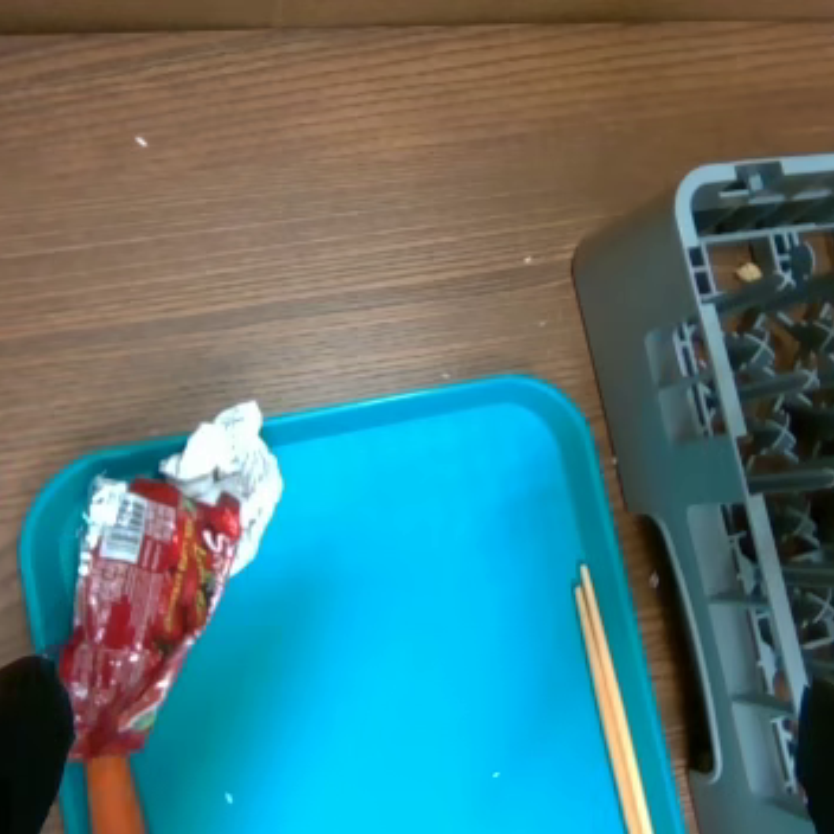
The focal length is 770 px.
> What's the along-axis gap between the gripper tips and the teal tray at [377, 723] in inches?
8.8 in
> For alignment with the red snack wrapper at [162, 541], would you move the gripper left or right?
Left
> teleop check: sideways distance from claw to the teal tray in inches?
Left by 1.2 in
> From the fingertips, how far forward (along the gripper axis) is the red snack wrapper in inches?
9.0 in
